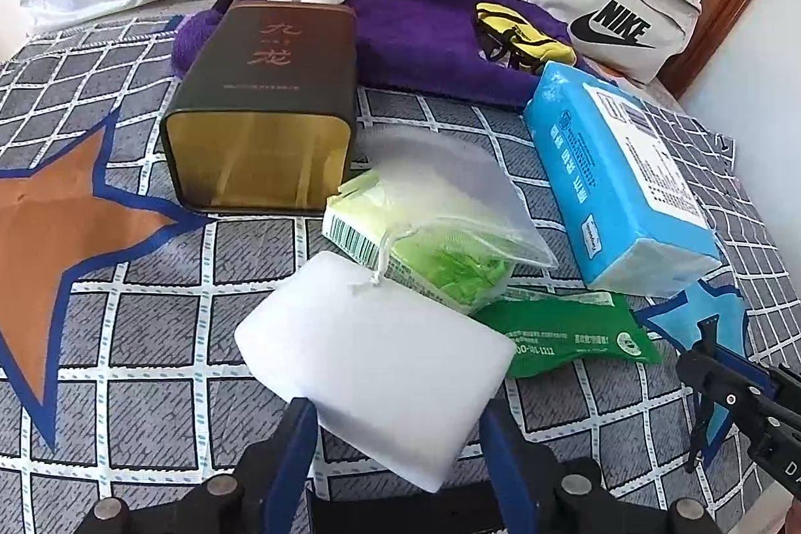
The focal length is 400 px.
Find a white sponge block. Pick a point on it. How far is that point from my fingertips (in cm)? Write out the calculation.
Where the fingertips would meet: pixel (397, 411), depth ≈ 13.1 cm
White sponge block: pixel (377, 355), depth ≈ 12.2 cm
Forward = object depth - fingertip depth = 12.2 - 13.1 = -0.9 cm
Right of the fingertips ≈ -0.6 cm
Down from the fingertips ≈ -2.0 cm
Total distance = √(forward² + right² + down²) = √((-0.9)² + (-0.6)² + (-2.0)²) = 2.3 cm
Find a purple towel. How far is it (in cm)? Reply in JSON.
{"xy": [423, 27], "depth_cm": 30.9}
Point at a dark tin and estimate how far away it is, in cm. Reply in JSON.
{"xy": [267, 107], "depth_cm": 13.0}
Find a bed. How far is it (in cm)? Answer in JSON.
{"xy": [76, 408], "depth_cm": 11.8}
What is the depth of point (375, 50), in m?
0.218
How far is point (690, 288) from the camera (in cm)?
23.9
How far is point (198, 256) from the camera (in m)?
0.162
